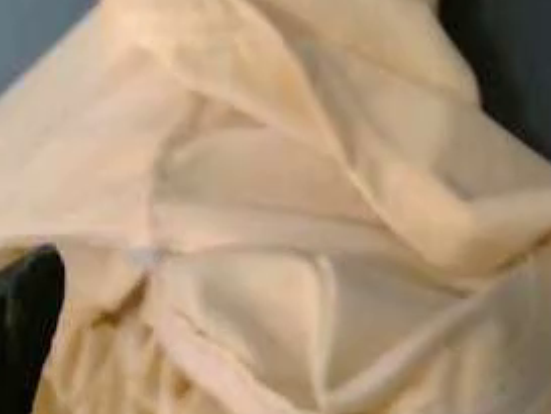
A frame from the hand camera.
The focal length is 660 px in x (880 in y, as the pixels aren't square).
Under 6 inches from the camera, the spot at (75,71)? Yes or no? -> No.
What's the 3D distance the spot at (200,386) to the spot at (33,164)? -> 5.1 inches.
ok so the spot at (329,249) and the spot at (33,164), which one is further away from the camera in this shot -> The spot at (33,164).
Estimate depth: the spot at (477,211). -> 8.1 inches.
